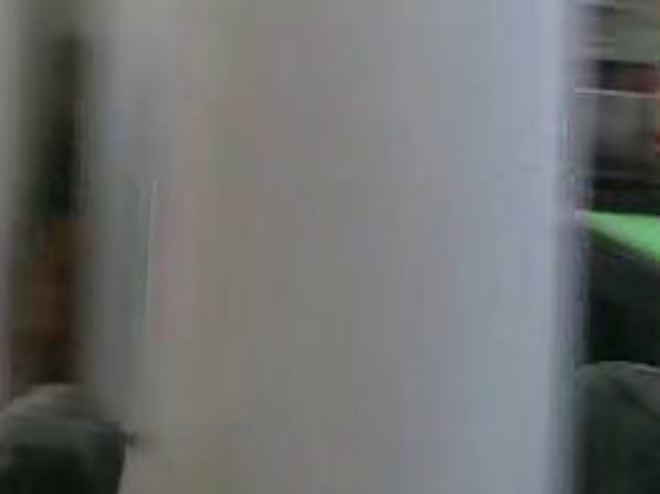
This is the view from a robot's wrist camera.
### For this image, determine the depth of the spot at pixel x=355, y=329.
7.2 cm.

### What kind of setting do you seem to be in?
Seemingly a cluttered indoor space

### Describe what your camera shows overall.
A blurry, plain pale grey surface fills most of the view. Narrow strips at either side show dark and brownish shapes, with a bright green patch on the right. Dark grey rounded shapes sit in the two lower corners, perhaps the tips of your gripper.

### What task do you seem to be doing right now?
Unclear; no task can be made out

